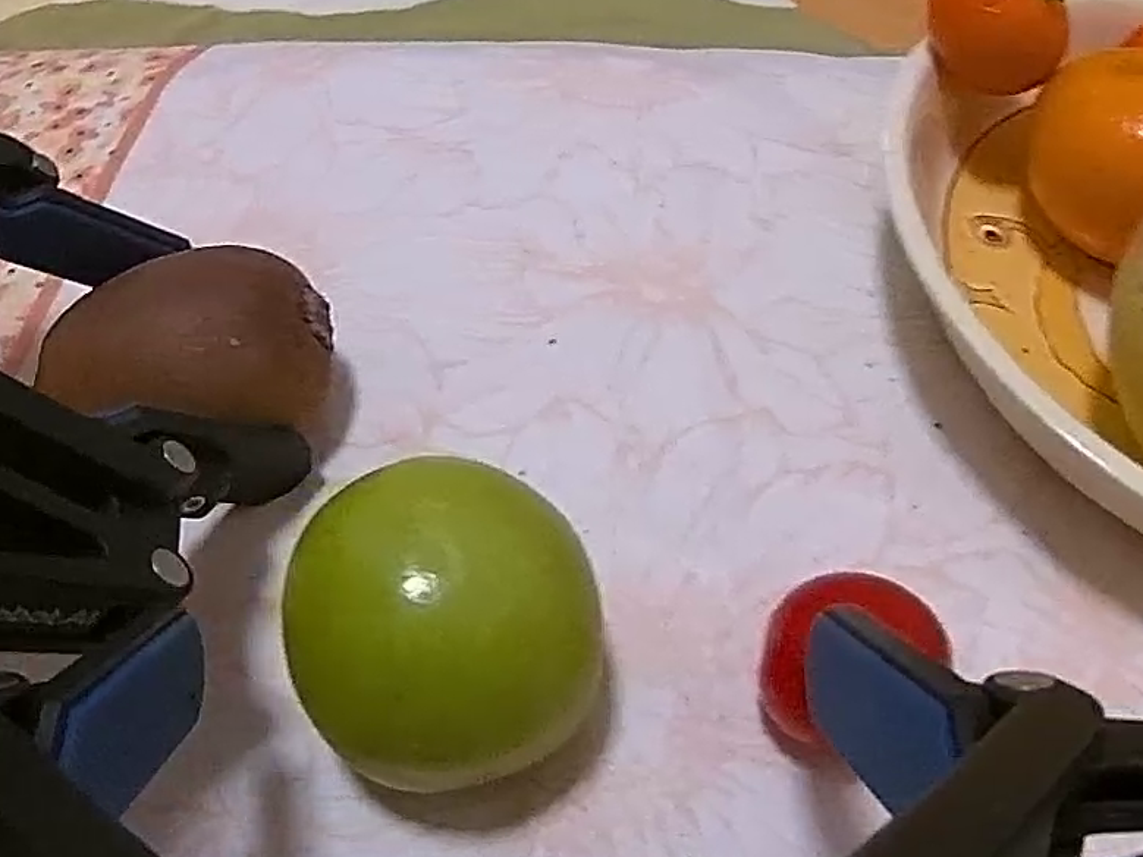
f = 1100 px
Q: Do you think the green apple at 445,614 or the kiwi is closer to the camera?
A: The green apple
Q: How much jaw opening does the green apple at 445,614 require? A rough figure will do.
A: Approx. 49 millimeters
